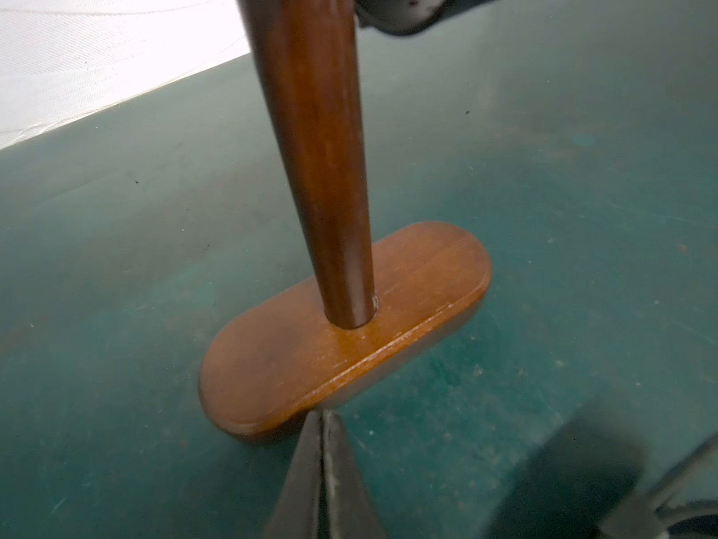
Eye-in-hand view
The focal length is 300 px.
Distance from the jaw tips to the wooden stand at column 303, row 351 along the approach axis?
0.021 metres
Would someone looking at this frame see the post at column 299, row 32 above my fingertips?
yes
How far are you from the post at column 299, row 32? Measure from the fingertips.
0.097 metres
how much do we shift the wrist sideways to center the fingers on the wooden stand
left by 0.007 metres
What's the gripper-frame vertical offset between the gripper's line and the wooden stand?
up by 0.012 metres
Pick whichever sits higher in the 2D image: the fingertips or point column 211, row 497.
the fingertips
